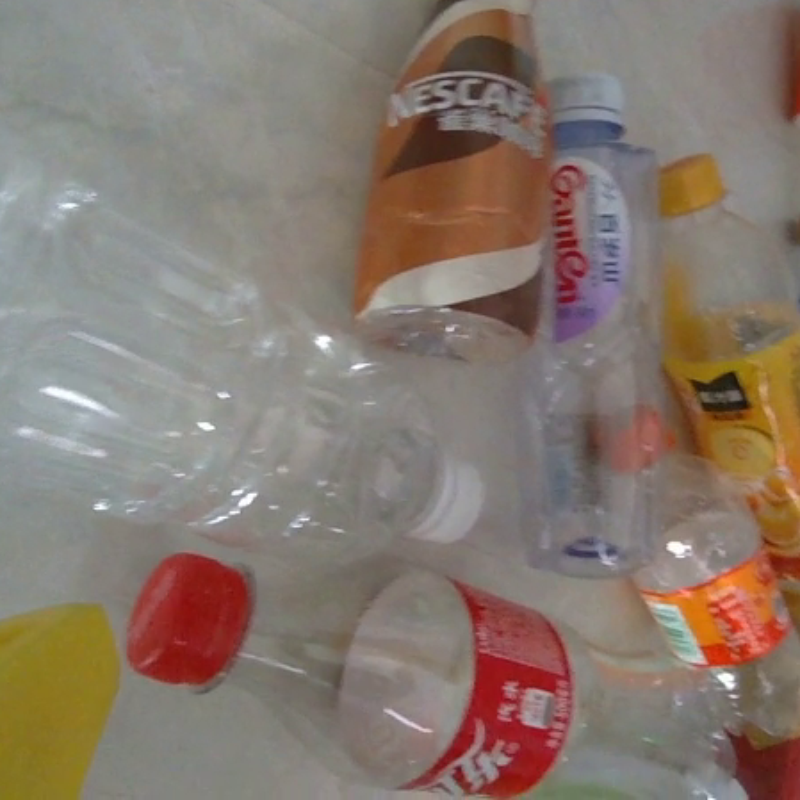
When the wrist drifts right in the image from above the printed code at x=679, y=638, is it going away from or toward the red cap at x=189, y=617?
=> away from
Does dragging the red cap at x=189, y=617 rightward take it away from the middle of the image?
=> no
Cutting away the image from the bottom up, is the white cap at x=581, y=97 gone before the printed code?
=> no
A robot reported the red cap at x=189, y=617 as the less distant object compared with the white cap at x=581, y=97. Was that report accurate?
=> yes
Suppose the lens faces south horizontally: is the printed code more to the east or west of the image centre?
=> west
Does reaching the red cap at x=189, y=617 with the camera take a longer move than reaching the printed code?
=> no
